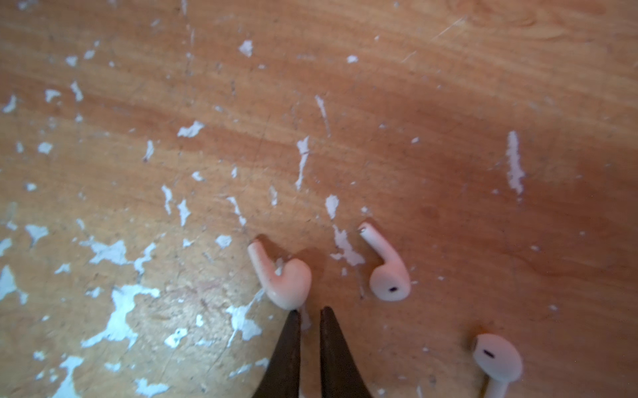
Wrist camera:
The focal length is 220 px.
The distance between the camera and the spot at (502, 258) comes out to 4.2 inches.
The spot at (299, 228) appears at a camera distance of 4.1 inches.
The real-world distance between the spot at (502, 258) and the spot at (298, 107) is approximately 4.6 inches.
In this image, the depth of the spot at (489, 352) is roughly 3.8 inches.
